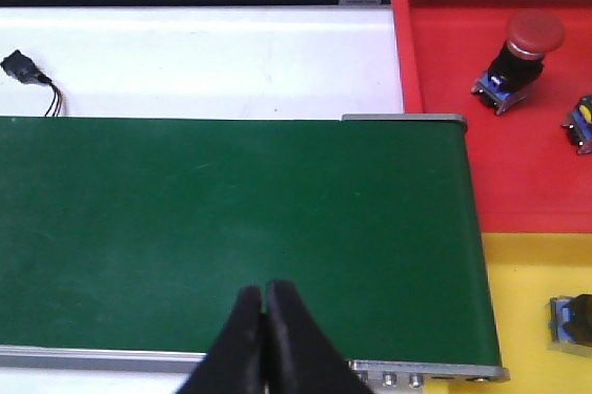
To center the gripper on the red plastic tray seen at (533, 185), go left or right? The red plastic tray? right.
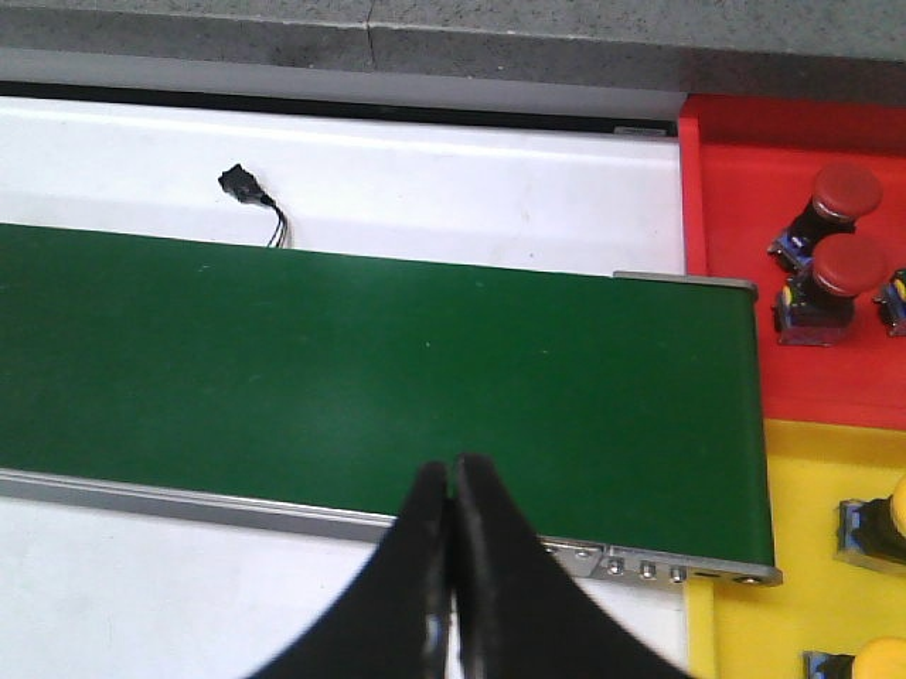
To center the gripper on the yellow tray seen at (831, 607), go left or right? The yellow tray? right.
